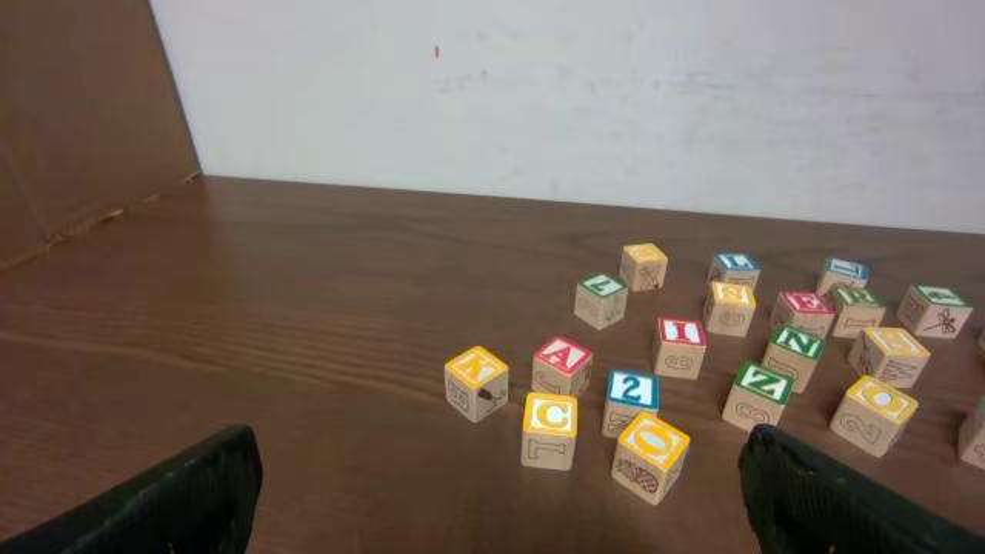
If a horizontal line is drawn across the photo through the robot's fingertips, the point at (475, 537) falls below it.
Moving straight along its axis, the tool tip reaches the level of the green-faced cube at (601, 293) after 27.3cm.
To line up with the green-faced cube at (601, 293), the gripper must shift right.
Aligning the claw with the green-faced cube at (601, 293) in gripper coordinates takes 8.1cm to the right and 10.9cm down.
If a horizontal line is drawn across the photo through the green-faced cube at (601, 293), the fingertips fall below it.
